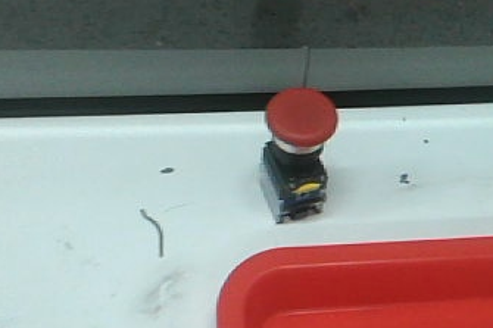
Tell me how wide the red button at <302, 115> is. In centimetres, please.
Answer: Close to 3.6 centimetres.
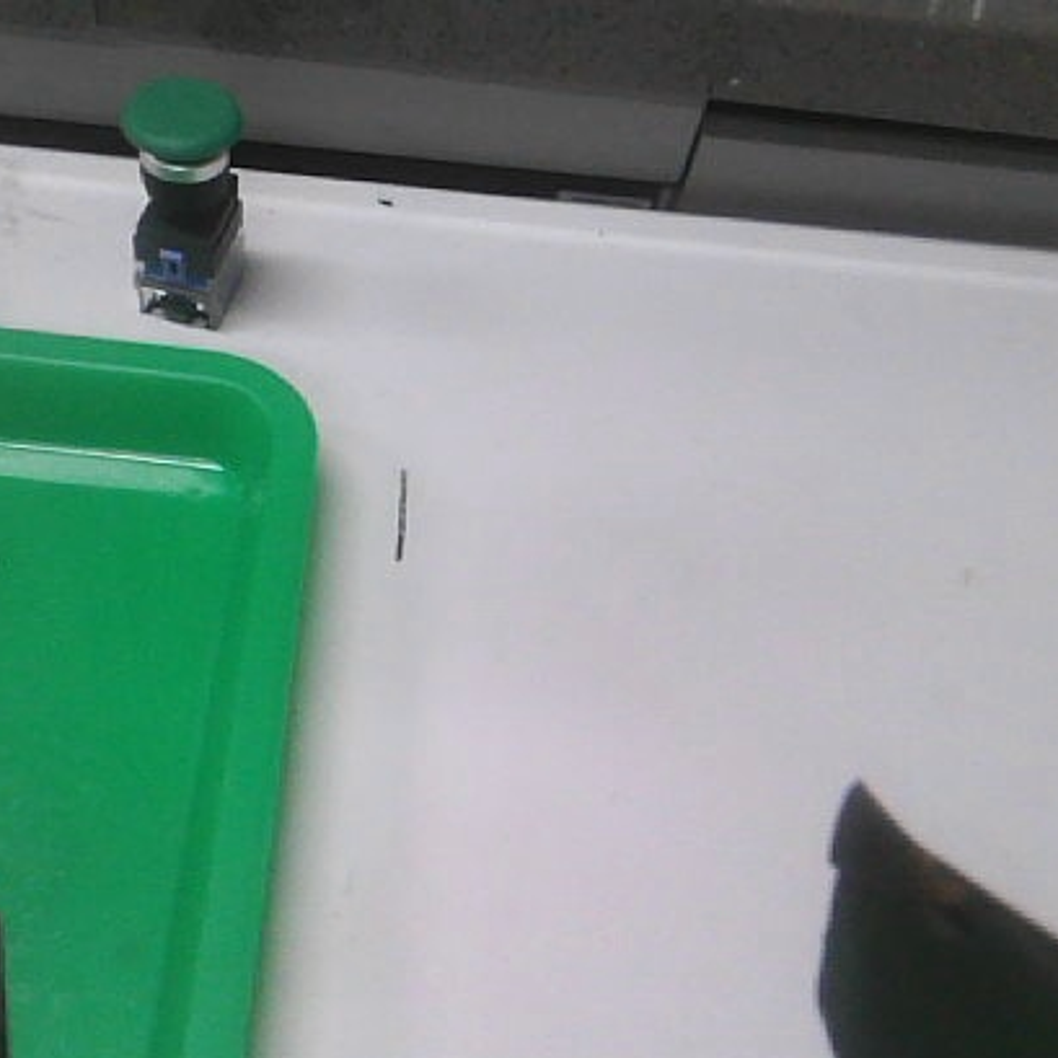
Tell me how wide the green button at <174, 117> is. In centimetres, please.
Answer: Close to 3.7 centimetres.
